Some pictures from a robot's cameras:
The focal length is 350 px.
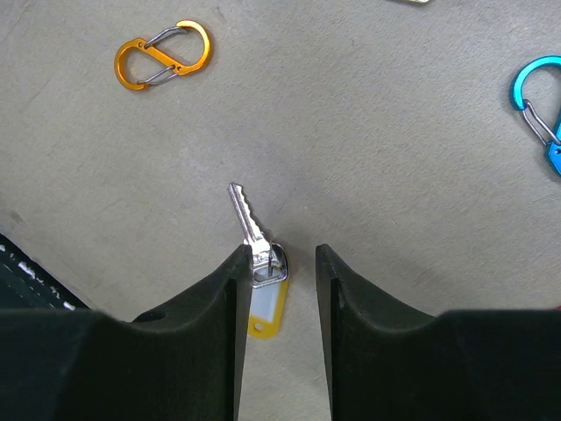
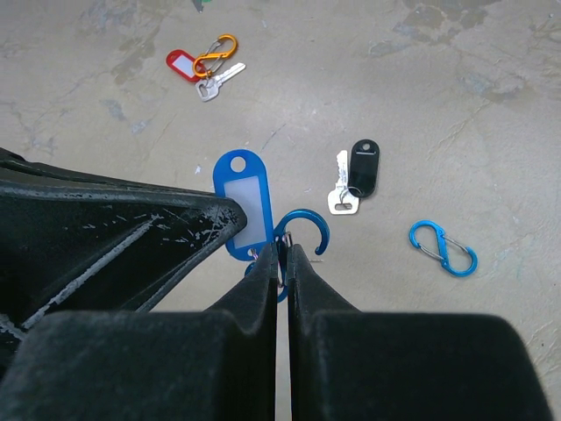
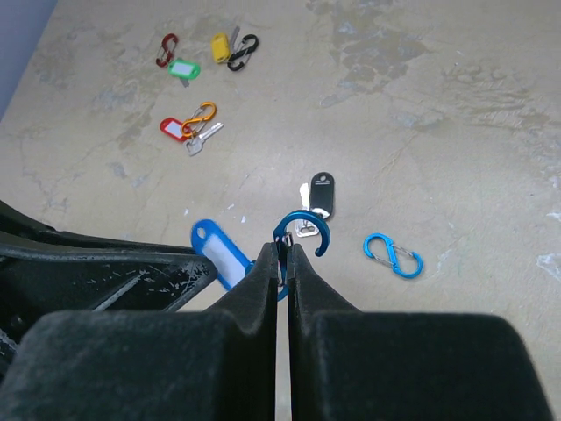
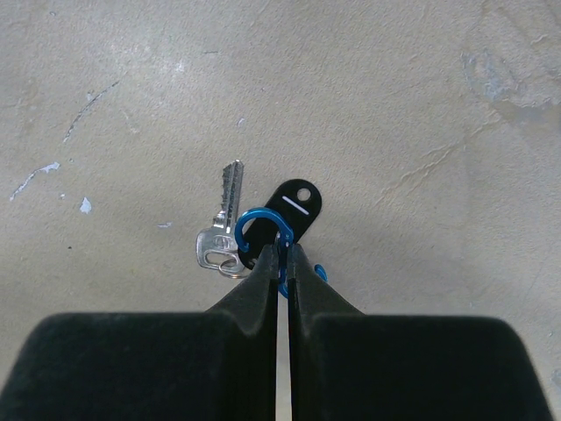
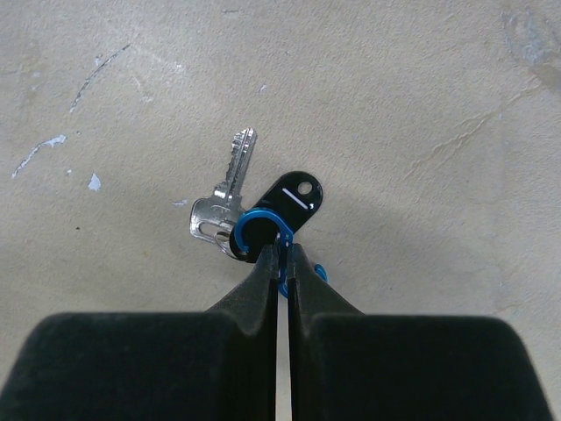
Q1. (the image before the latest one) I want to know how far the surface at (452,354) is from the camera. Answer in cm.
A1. 3.2

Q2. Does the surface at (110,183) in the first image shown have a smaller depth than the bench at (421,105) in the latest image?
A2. nope

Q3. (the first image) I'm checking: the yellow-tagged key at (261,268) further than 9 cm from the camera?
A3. yep

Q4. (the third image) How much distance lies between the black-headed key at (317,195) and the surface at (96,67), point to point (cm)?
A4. 40.7

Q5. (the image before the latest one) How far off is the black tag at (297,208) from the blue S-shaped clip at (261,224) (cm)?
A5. 1.8

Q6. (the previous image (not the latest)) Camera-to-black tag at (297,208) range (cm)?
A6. 15.5

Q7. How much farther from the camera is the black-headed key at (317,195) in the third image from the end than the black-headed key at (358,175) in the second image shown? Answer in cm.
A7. 5.2

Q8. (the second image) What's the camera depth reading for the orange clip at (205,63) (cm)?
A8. 33.5

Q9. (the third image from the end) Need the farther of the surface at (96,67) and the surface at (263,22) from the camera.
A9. surface at (96,67)

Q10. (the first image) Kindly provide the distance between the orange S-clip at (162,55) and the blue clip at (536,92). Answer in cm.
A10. 15.9

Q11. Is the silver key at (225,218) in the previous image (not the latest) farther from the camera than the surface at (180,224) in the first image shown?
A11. nope

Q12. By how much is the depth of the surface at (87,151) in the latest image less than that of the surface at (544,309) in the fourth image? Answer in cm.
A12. 3.0

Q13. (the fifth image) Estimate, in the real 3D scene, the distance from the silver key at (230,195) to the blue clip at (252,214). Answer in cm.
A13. 1.3

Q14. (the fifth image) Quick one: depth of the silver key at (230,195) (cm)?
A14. 14.8

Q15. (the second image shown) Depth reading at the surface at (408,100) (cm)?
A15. 27.6

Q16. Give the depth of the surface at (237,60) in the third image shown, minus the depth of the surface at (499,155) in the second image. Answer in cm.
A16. 16.1

